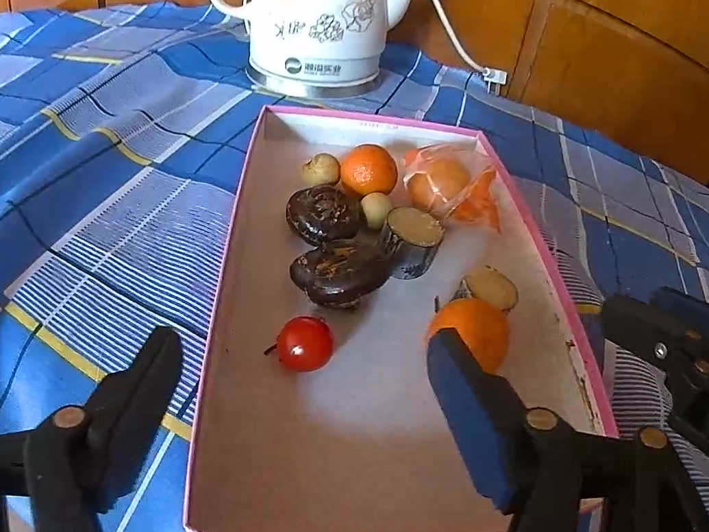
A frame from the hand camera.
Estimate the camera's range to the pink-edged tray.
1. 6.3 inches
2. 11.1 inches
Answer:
1. 6.3 inches
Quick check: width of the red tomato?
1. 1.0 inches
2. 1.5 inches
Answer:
1. 1.0 inches
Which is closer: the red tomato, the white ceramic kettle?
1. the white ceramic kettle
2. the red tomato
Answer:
2. the red tomato
